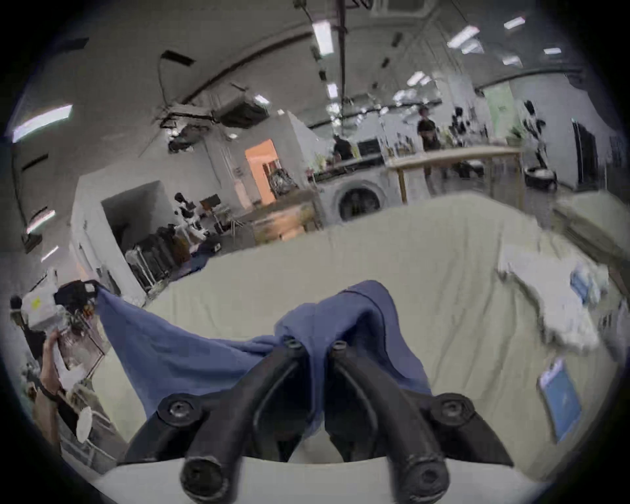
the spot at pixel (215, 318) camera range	0.55 metres
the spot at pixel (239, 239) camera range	4.20 metres
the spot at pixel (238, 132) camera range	5.37 metres
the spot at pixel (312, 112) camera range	6.06 metres
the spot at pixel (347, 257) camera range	0.63 metres
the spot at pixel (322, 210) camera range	1.52 metres
